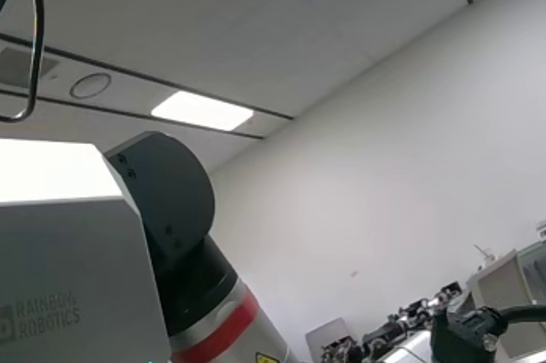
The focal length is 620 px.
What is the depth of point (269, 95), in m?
5.25
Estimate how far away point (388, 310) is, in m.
5.26
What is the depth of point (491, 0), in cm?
506.6
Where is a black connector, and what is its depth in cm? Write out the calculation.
Pixel: (469, 346)
Edges: (430, 329), (494, 350)
Span in the image = sqrt((494 - 430)**2 + (350 - 329)**2) = 67 px
Actual span ~ 2.0 cm
Depth = focal length * actual span / span in the image = 620 * 2.0 / 67 = 18.5 cm
